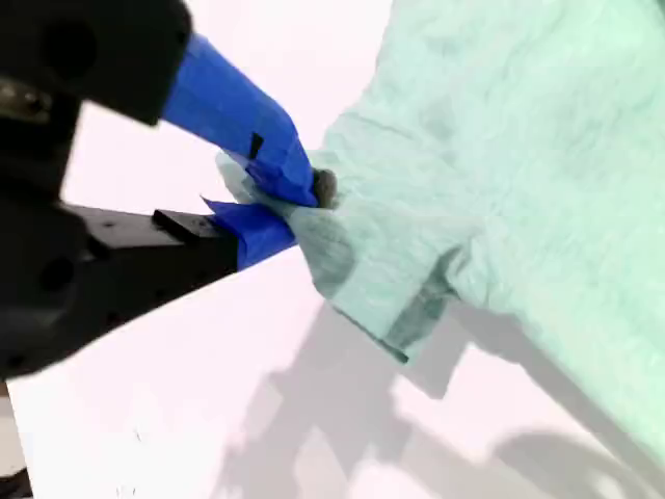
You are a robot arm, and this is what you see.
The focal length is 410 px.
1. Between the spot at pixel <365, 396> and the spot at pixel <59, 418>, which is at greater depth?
The spot at pixel <59, 418>
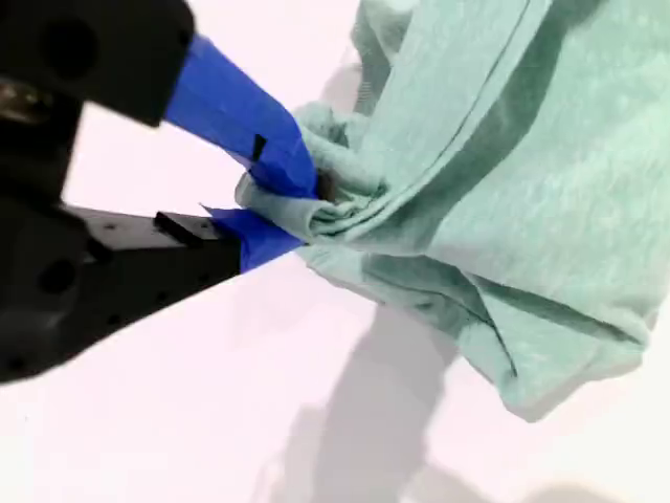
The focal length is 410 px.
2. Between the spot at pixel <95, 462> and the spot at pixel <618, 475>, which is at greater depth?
The spot at pixel <95, 462>
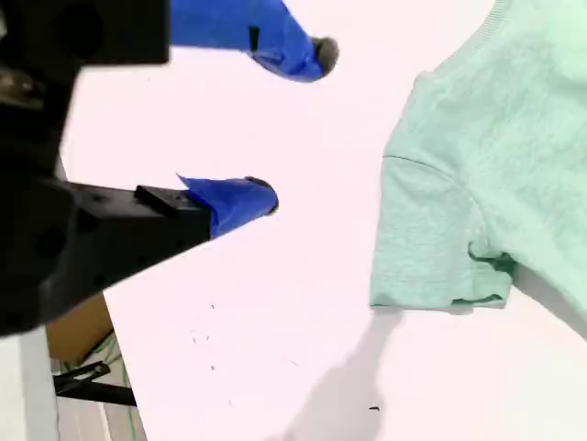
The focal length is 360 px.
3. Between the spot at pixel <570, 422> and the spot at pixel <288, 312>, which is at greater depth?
The spot at pixel <288, 312>
